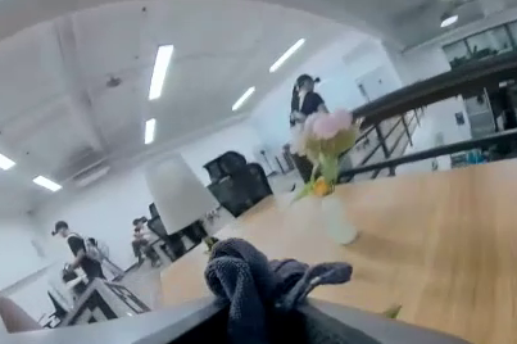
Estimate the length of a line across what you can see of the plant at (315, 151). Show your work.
True size: about 9.5 cm
Endpoints: (296, 144), (339, 161)
Size in the image = sqrt((339 - 296)^2 + (161 - 144)^2) = 46 px
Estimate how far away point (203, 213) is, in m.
0.441
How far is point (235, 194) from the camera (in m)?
1.373
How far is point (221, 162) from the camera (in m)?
1.276
